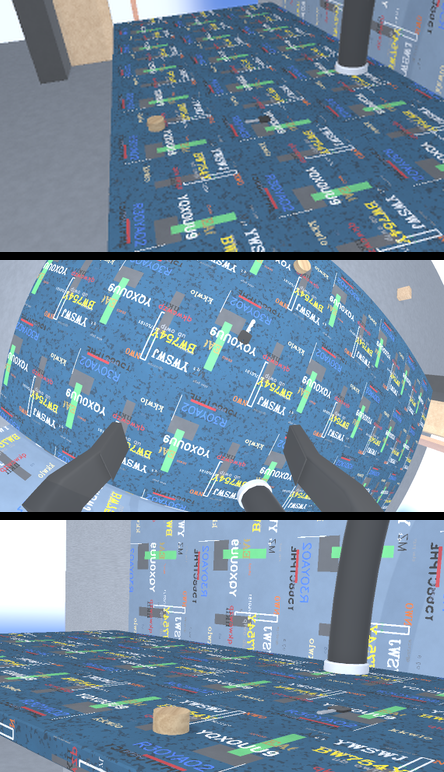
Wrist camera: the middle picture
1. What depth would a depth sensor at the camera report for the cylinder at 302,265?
39.7cm
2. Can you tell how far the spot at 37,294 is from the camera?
29.1cm
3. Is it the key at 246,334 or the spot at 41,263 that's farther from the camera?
the spot at 41,263
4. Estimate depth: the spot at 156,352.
37.4cm
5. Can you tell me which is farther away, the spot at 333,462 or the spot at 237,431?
the spot at 333,462
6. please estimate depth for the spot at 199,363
39.4cm
